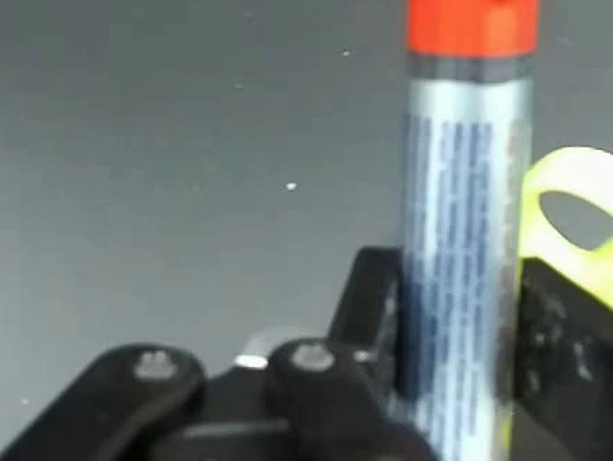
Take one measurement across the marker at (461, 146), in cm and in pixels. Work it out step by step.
Real size ≈ 1.8 cm
Opposite edges: (408, 144), (529, 149)
Apparent size = √((529 - 408)² + (149 - 144)²) = 121 px
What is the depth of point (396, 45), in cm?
41.5
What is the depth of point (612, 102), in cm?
42.0
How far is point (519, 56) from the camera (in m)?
0.14
